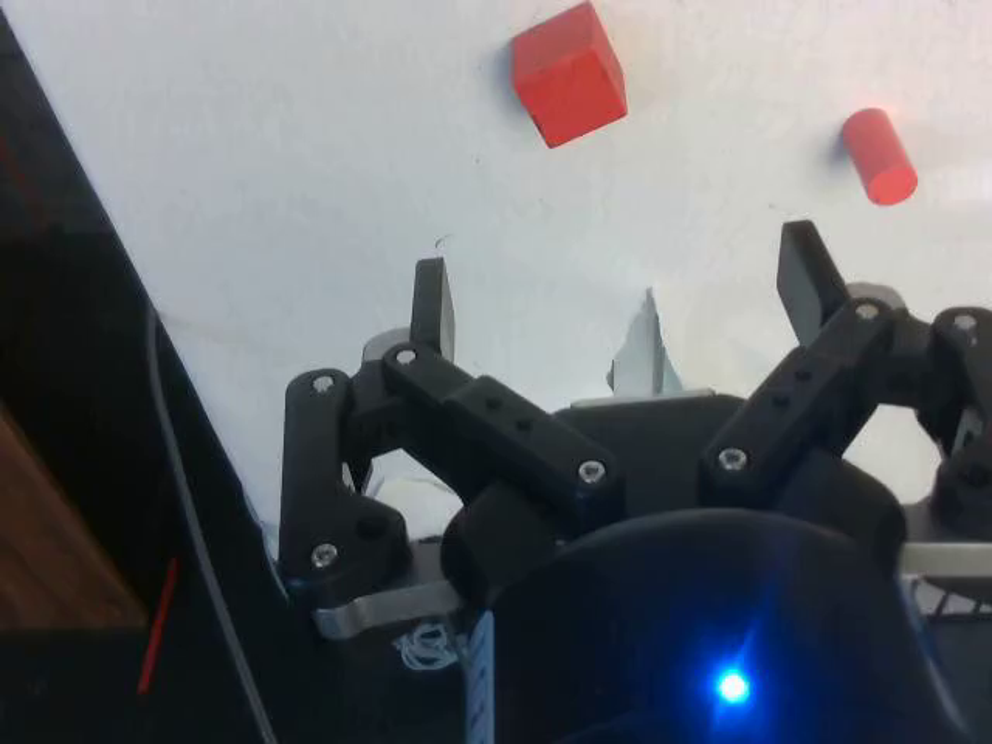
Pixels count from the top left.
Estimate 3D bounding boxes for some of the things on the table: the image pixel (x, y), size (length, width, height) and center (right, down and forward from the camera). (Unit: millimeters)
1. red cylinder: [887, 174]; [28, 27, 59]; [227, -131, 568] mm

